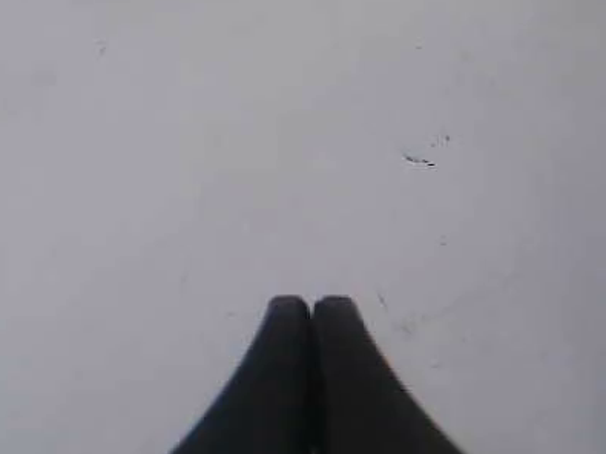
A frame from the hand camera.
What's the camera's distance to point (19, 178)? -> ~41.0 centimetres
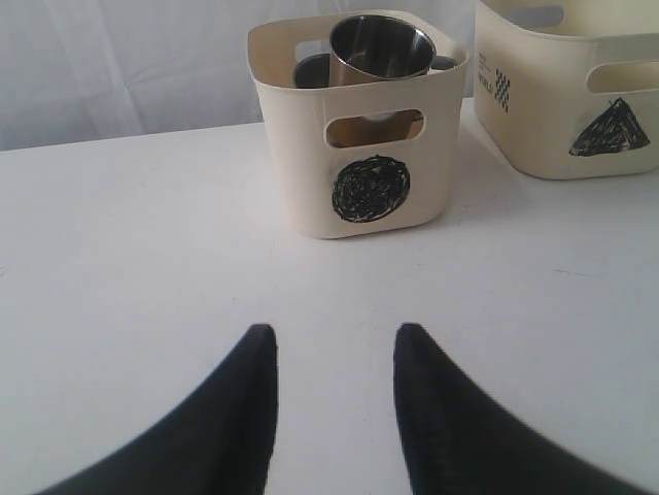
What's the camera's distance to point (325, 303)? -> ~42.7 centimetres
